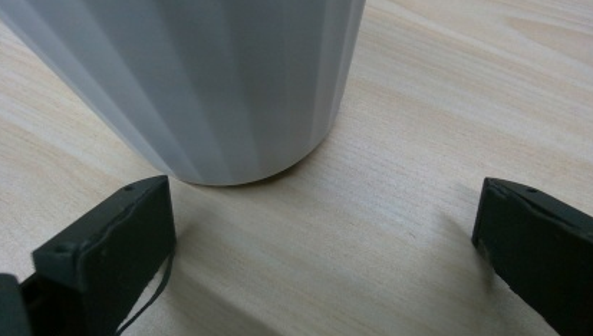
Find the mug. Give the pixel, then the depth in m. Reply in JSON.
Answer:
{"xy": [200, 81], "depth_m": 0.067}

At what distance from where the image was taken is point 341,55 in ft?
0.287

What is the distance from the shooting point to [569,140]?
139 mm

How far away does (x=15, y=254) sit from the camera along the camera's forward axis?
11.7cm

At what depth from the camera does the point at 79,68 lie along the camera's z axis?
0.215 feet

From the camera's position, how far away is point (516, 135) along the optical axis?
0.140 metres

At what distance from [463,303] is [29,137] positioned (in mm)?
192

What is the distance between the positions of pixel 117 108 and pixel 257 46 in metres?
0.041

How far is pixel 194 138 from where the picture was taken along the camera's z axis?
87 mm

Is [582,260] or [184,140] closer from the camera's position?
[582,260]

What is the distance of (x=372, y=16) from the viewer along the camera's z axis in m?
0.173

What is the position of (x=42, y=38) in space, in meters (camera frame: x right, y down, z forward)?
(-0.049, -0.025, 0.060)

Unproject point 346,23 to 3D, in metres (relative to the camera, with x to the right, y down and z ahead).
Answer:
(0.013, -0.037, 0.079)

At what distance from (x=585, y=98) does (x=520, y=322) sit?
11.3 centimetres

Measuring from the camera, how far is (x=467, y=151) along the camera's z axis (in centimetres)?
13.6

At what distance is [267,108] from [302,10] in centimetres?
2.7

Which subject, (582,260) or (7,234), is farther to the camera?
(7,234)

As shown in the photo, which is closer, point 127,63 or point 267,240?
point 127,63
